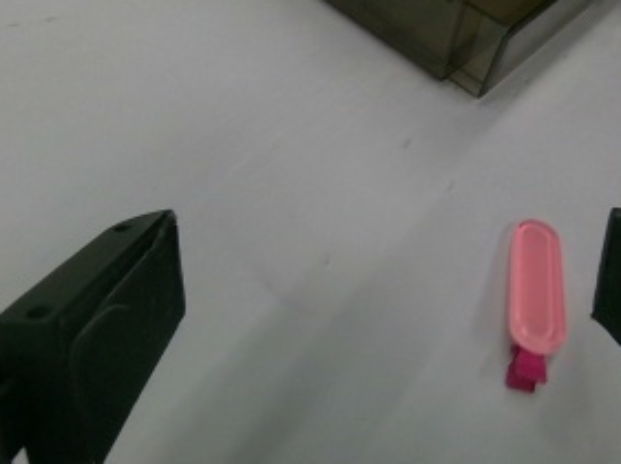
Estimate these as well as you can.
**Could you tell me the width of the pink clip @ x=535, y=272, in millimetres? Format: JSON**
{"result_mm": 16}

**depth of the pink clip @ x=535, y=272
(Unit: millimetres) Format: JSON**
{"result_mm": 144}

